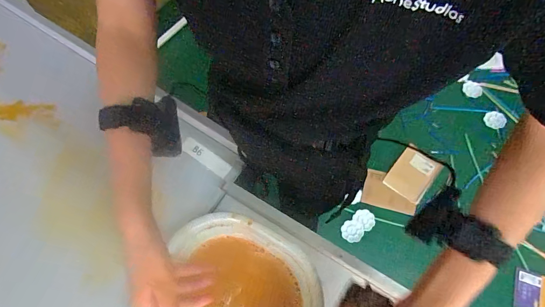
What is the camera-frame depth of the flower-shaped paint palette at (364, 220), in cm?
127.0
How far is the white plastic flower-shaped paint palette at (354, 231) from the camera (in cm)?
126.0
